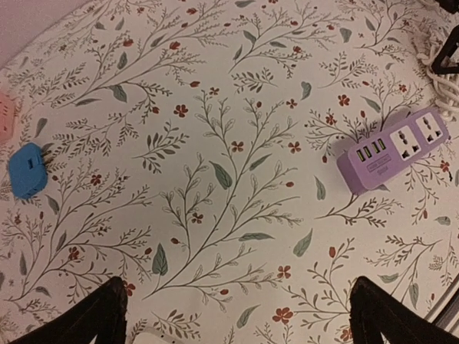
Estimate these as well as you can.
From the camera's view, which side of the white universal socket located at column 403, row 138, right or left, is farther from the gripper?
right
If you had to nudge the purple power strip out of the gripper's reach, which direction, left or right, in the camera frame would you nudge it?
right
After turning this image 90 degrees to the left, is the white universal socket in the bottom or top half?
top
